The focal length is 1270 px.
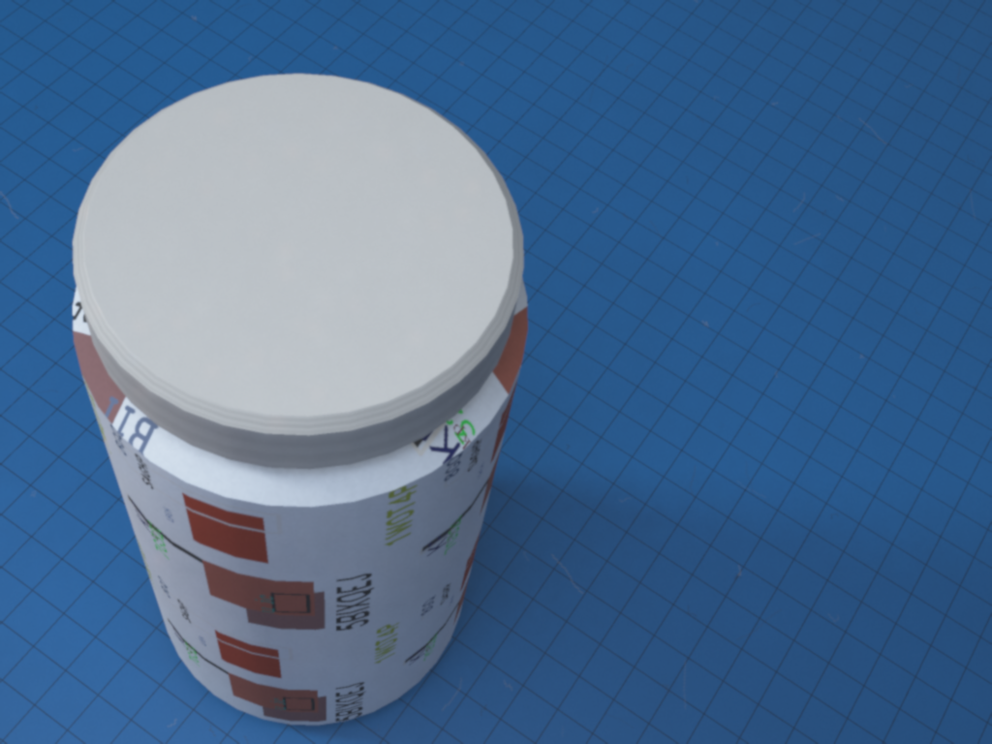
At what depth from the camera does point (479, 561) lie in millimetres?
335

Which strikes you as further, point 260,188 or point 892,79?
point 892,79

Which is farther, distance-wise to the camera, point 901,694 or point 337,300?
point 901,694

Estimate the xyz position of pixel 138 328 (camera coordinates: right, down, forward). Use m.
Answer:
(-0.053, -0.006, 0.186)

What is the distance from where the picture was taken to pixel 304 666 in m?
0.264

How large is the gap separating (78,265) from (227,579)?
6.6 centimetres

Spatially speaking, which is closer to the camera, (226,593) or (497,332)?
(497,332)

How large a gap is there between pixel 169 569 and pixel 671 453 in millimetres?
162

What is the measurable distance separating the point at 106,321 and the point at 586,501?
0.186 meters

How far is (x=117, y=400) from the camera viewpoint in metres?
0.199

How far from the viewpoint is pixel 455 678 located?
318 mm

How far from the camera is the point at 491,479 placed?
0.812 ft

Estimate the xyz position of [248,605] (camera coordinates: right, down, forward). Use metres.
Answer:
(-0.046, 0.044, 0.236)

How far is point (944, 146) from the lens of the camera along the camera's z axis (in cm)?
43.1

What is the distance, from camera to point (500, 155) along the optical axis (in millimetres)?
408

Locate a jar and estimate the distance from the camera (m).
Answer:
(302, 379), 0.185 m

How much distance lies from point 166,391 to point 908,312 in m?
0.275

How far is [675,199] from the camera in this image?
1.333 ft
